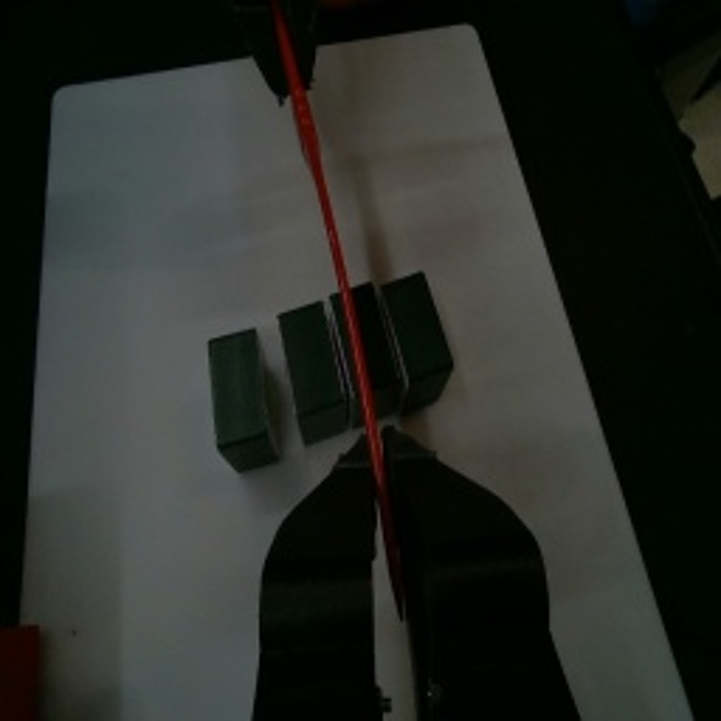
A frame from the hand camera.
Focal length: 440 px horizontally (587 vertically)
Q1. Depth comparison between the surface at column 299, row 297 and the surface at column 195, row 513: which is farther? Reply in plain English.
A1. The surface at column 299, row 297, I'd say.

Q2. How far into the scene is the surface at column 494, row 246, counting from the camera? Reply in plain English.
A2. It's roughly 0.204 metres from the lens.

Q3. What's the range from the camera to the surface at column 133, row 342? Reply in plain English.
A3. Estimated at 0.191 metres.

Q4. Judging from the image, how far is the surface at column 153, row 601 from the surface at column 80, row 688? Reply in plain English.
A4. Estimated: 0.030 metres.

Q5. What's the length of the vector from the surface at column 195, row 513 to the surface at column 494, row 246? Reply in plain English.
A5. The distance is about 0.157 metres.

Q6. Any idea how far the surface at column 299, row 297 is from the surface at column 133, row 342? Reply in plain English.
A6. roughly 0.075 metres

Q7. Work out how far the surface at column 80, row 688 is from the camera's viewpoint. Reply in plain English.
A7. 0.151 metres.

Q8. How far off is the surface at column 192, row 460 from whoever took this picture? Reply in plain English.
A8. 0.175 metres from the camera.

